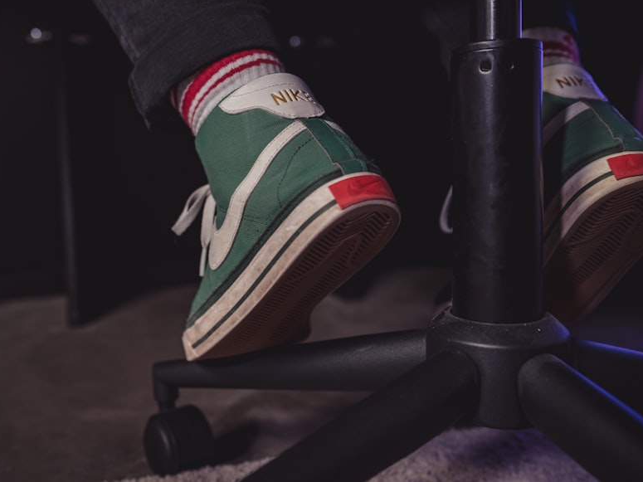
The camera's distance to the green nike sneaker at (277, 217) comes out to 24.0 inches.
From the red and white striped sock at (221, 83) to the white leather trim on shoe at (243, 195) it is 3.8 inches.
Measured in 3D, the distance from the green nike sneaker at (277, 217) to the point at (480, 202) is 5.8 inches.
